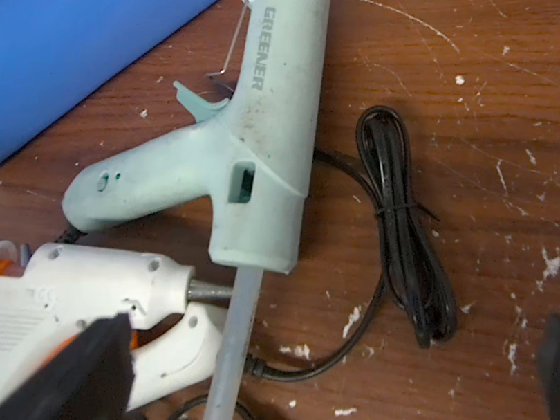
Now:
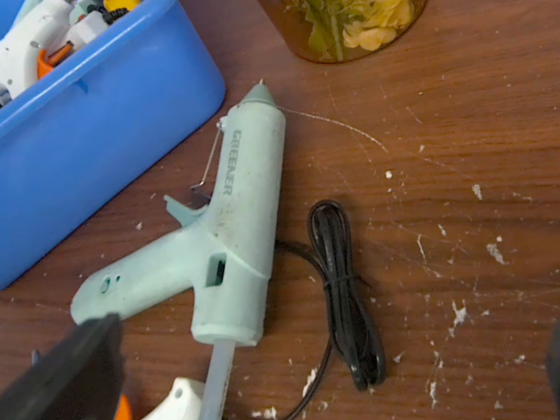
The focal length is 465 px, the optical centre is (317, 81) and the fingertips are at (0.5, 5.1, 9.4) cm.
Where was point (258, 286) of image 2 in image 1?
[294, 206]
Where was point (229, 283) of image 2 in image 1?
[258, 200]
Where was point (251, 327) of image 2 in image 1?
[284, 256]
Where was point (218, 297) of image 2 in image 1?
[244, 217]
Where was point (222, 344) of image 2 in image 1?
[247, 272]
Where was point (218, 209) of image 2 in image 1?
[245, 106]
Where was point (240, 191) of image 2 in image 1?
[274, 86]
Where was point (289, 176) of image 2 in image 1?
[331, 71]
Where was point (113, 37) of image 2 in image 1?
out of view
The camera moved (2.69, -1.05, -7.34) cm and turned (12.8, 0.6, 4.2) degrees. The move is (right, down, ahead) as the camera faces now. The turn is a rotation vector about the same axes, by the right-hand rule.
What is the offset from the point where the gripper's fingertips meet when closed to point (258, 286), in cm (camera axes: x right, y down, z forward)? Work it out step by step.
Match in image 1: (294, 206)
Lens distortion: small, but non-square pixels can throw off triangulation
Depth ≈ 26.9 cm
Right of the camera ≈ -3.4 cm
Down from the camera ≈ 11.1 cm
Offset = (right, down, depth) − fingertips = (-3.4, 11.1, 26.9) − (0.5, 5.1, 9.4) = (-3.9, 6.0, 17.5) cm
Between the fingers? no
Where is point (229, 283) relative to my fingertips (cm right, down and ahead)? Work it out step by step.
Match in image 1: (258, 200)
Lens distortion: small, but non-square pixels can throw off triangulation
Depth ≈ 26.2 cm
Right of the camera ≈ -5.0 cm
Down from the camera ≈ 10.6 cm
Offset = (right, down, depth) − fingertips = (-5.0, 10.6, 26.2) − (0.5, 5.1, 9.4) = (-5.5, 5.5, 16.8) cm
Between the fingers? no
